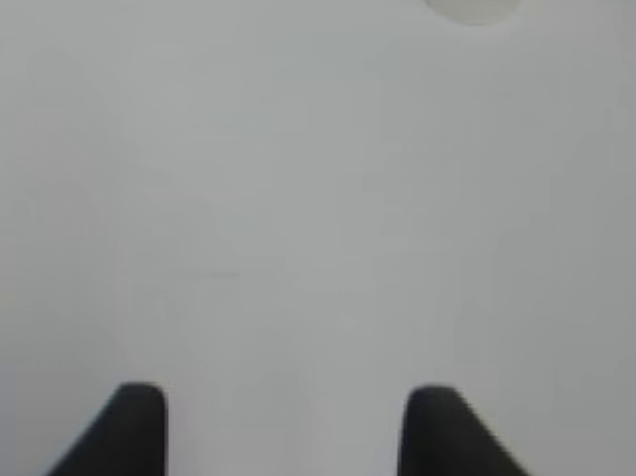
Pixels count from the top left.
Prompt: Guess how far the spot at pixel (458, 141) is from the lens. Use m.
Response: That's 0.466 meters.

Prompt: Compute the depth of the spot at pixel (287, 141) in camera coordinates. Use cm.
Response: Its depth is about 45.7 centimeters.

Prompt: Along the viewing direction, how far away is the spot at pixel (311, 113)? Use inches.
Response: Depth: 18.4 inches.

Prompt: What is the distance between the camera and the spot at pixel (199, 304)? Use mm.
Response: About 402 millimeters from the camera.

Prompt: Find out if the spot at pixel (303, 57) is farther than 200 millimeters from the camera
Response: yes

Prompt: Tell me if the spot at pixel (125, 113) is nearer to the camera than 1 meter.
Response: yes

